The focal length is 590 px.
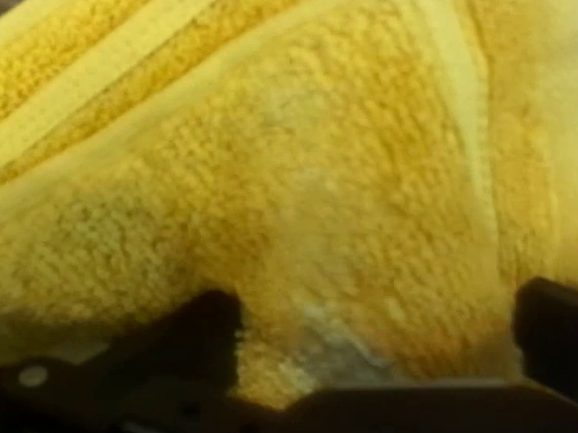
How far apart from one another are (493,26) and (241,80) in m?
0.056

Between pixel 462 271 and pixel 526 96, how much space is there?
41mm

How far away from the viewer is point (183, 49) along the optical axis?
120mm

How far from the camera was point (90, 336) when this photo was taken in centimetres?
13.2

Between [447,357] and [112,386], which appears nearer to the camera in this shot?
[112,386]

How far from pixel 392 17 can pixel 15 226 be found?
0.299ft

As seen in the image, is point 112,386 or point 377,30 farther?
point 377,30

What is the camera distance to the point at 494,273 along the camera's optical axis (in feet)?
0.457

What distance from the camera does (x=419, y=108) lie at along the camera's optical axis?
0.128m

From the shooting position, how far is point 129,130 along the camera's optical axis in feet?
0.398

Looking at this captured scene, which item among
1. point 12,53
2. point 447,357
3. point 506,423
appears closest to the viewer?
point 506,423

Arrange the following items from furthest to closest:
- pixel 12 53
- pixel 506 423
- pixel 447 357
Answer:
pixel 447 357, pixel 12 53, pixel 506 423

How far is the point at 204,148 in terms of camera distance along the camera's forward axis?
125mm

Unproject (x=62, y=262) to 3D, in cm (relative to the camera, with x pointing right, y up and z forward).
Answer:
(-5.0, -1.0, 12.7)

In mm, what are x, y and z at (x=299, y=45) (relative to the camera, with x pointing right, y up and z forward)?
(2, 36, 122)

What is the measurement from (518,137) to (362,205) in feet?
0.126

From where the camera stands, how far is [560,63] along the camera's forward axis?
0.435ft

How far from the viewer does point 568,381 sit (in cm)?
12.8

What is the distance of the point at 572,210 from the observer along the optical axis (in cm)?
14.0

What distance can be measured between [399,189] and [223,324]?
0.048 meters

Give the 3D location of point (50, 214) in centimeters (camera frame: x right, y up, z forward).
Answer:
(-5.1, 0.1, 12.3)

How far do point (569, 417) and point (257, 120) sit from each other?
77mm
